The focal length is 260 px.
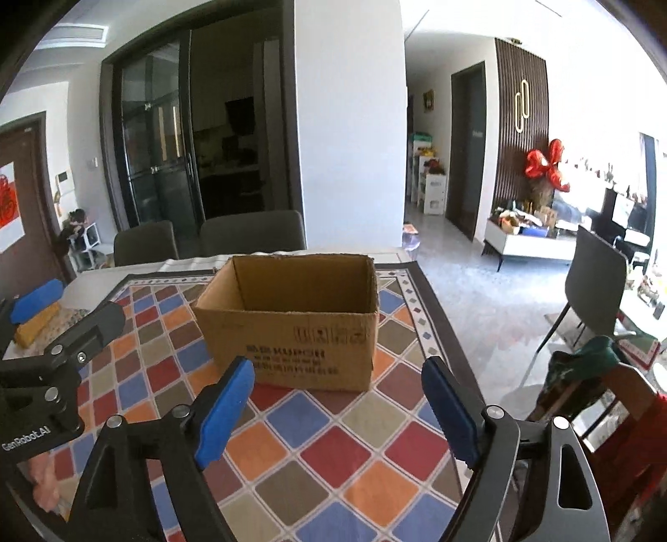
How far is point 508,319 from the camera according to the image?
1.492m

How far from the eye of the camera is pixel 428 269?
6.974 feet

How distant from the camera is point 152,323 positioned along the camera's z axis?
1.602ft

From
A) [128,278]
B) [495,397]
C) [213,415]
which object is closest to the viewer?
[213,415]

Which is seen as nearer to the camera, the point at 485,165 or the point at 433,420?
the point at 433,420

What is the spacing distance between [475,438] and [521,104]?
2743 mm

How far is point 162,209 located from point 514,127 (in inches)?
120.82

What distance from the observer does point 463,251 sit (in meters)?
2.418

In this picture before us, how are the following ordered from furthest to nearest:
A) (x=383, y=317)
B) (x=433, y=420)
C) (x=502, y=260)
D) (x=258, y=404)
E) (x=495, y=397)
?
(x=502, y=260) → (x=495, y=397) → (x=383, y=317) → (x=258, y=404) → (x=433, y=420)

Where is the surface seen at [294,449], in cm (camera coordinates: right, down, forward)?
(-5.0, 22.2, 26.5)

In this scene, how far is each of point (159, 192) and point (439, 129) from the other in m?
3.539

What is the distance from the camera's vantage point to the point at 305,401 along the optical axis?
13.05 inches

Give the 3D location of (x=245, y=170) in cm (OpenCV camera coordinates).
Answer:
(-115.1, -134.0, 308.8)

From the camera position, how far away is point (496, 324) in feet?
4.824

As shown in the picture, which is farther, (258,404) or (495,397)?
(495,397)

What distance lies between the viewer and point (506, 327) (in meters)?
1.434

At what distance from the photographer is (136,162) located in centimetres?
138.6

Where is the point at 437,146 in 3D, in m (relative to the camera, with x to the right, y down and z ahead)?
(1.524, -1.868, 3.299)

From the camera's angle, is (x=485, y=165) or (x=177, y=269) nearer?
(x=177, y=269)

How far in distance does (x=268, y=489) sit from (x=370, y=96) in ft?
5.045

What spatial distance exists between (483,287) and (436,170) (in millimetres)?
2129

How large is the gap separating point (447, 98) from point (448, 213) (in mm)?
1652

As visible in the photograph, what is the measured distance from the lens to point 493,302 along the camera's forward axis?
1675mm
